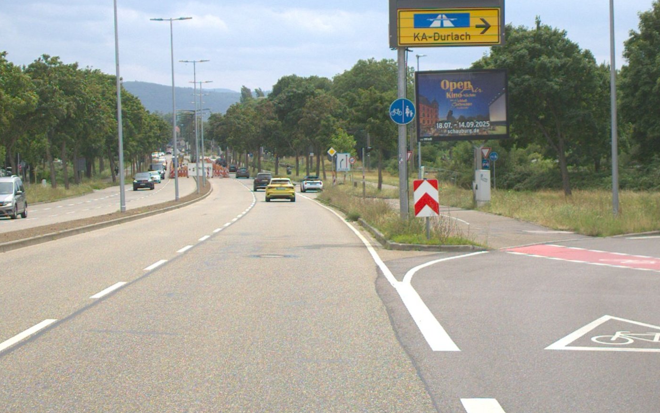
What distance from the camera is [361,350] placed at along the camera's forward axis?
1409 cm

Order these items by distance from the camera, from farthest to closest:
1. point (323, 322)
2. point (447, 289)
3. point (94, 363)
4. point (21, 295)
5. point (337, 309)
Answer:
point (447, 289) > point (21, 295) > point (337, 309) > point (323, 322) > point (94, 363)

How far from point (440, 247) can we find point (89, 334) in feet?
59.0

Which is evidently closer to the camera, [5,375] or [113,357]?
[5,375]

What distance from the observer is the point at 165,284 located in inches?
862

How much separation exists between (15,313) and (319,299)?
3789 millimetres

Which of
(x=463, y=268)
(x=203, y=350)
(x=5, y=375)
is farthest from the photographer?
(x=463, y=268)

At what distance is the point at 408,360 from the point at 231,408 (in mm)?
3052

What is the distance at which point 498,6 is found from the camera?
36.7 meters

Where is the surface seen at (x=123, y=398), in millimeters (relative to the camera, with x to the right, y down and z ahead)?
(-1394, 1290, 10953)

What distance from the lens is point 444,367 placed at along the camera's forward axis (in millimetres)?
12917

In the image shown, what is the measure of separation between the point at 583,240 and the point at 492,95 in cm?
2803

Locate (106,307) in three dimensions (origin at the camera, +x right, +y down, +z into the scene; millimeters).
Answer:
(-2532, 1139, 18386)

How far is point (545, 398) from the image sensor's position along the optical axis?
1117cm

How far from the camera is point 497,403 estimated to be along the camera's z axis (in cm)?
1086

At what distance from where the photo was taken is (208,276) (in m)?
23.9

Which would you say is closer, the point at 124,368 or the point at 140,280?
the point at 124,368

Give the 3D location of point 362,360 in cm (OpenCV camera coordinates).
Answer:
(27, 124, 1325)

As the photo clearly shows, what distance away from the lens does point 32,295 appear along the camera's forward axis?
1980 cm

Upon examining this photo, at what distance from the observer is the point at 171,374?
1232cm

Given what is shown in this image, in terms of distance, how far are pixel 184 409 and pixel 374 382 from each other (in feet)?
6.34

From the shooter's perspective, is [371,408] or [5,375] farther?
[5,375]

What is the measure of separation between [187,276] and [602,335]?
956 cm
